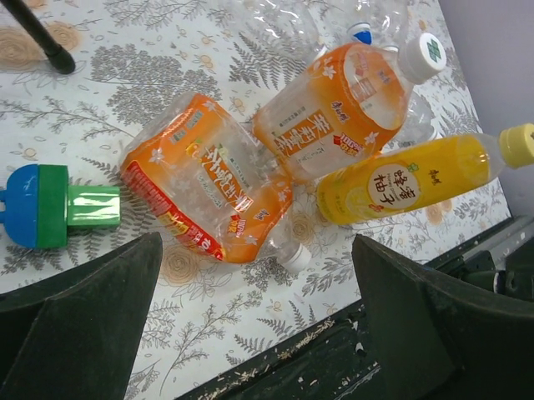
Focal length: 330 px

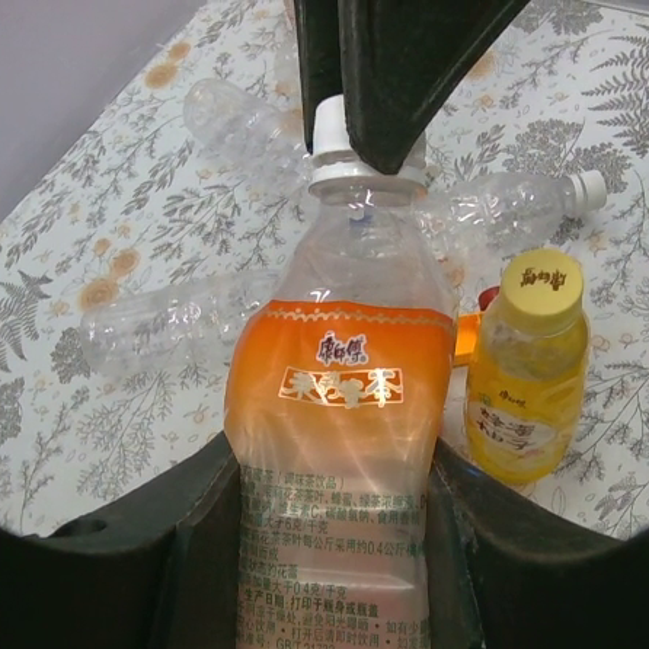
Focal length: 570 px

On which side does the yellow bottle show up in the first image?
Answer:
Right.
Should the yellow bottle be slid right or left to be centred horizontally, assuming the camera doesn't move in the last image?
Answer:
Left.
